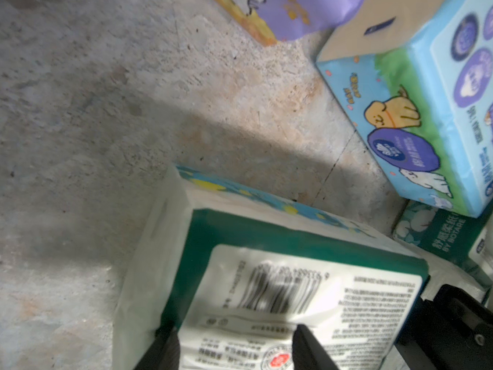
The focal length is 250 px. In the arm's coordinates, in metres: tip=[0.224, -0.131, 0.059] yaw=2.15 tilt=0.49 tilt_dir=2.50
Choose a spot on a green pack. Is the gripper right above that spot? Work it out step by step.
Green pack: at (268, 272)
Spot straight below the gripper: (234, 331)
Offset right in the picture ≈ 0.013 m
Offset up in the picture ≈ 0.023 m
Picture right, in the arm's axes = (cos(yaw), sin(yaw)) = (cos(2.15), sin(2.15)) = (-0.547, 0.837)
Picture up, in the arm's axes = (-sin(yaw), cos(yaw)) = (-0.837, -0.547)
Move = offset right × picture right + offset up × picture up = 0.013 × (-0.547, 0.837) + 0.023 × (-0.837, -0.547) = (-0.026, -0.002) m
Target = tip + move = (0.224, -0.131) + (-0.026, -0.002) = (0.198, -0.133) m
Length of the move = √((-0.026)² + (-0.002)²) = 0.026 m
Lined up (within 0.02 m)? 0.026 ≥ 0.02, so no
